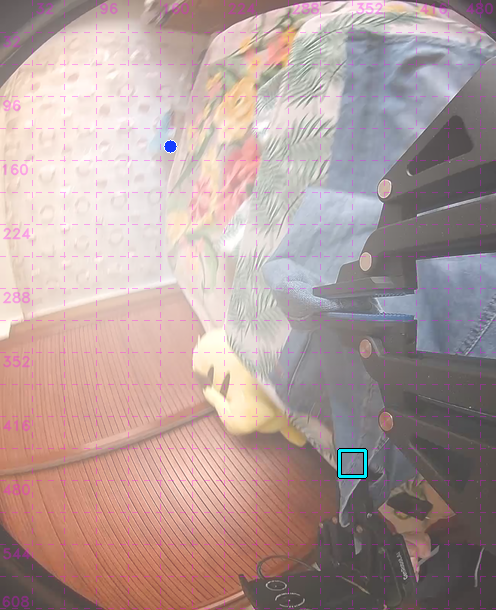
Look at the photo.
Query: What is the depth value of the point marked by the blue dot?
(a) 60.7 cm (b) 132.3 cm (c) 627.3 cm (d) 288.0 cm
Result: (b) 132.3 cm
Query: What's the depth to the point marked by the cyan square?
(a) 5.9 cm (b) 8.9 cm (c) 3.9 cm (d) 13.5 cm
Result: (d) 13.5 cm
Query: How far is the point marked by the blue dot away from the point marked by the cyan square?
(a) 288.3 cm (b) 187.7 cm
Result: (b) 187.7 cm
